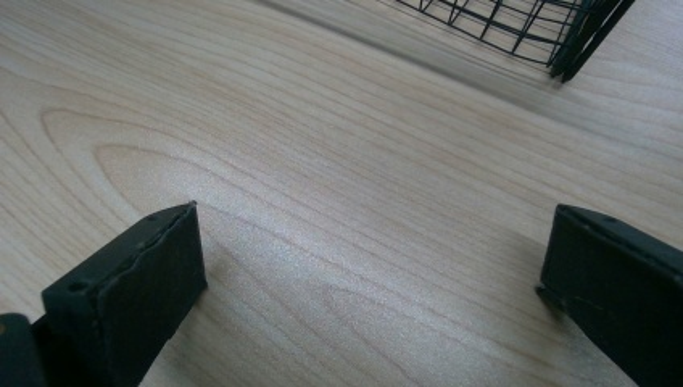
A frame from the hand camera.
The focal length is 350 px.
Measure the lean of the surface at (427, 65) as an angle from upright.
90 degrees
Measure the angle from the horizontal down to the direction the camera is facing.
63 degrees
